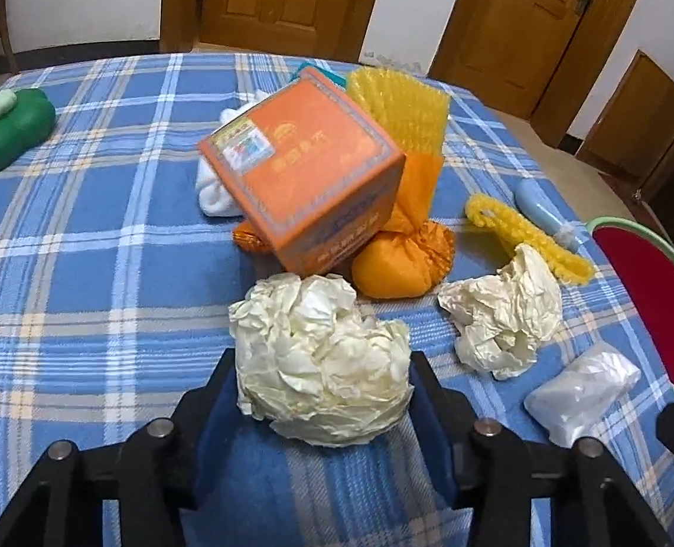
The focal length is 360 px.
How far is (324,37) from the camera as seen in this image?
5.297 feet

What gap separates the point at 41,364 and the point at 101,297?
0.140ft

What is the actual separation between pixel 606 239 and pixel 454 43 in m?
1.556

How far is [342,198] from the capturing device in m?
0.094

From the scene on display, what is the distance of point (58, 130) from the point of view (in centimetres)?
19.7

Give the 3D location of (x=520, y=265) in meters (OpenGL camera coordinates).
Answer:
(0.085, 0.003, -0.153)

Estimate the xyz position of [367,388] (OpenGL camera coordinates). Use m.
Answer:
(0.009, -0.033, -0.101)

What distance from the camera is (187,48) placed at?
5.085 ft

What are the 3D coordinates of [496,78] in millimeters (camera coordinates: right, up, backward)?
(968, 1166, -1803)

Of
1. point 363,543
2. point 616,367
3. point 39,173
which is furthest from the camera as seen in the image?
point 39,173

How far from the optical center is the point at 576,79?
1588 millimetres

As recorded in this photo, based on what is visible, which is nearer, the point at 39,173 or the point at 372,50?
the point at 39,173

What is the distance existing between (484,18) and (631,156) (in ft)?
4.759

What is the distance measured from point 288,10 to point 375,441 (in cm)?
201.0

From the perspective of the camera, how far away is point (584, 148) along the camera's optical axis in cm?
188.1

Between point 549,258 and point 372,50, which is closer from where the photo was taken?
point 549,258

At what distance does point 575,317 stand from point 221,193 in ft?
0.721

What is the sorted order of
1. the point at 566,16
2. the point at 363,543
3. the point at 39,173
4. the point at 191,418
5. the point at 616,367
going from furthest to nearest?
the point at 566,16 → the point at 39,173 → the point at 616,367 → the point at 363,543 → the point at 191,418

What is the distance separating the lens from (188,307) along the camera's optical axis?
0.146 metres

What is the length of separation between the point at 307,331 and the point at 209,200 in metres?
0.103

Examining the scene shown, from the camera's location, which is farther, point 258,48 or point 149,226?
point 258,48

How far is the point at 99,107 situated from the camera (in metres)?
0.223

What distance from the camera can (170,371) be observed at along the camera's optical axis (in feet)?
0.418
